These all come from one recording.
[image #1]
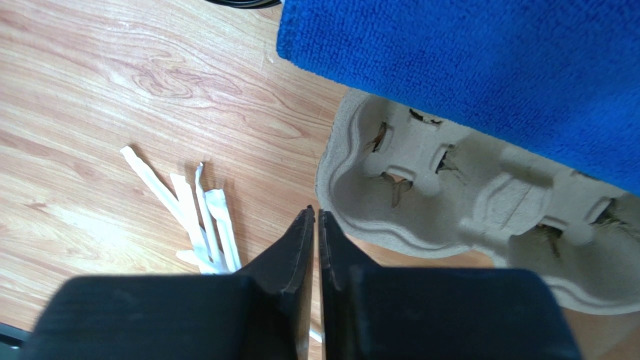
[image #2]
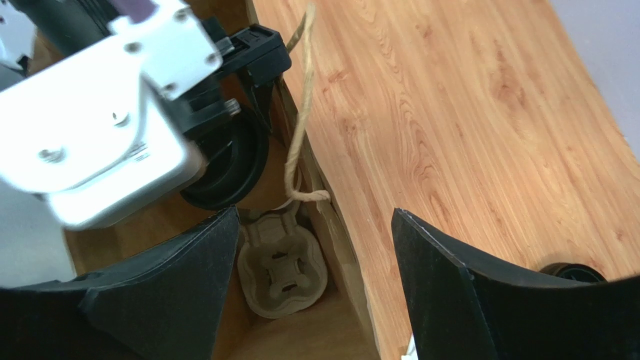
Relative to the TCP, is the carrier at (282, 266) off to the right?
No
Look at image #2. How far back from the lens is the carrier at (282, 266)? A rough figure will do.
Roughly 17 in
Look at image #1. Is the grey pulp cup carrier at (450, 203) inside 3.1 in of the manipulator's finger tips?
No
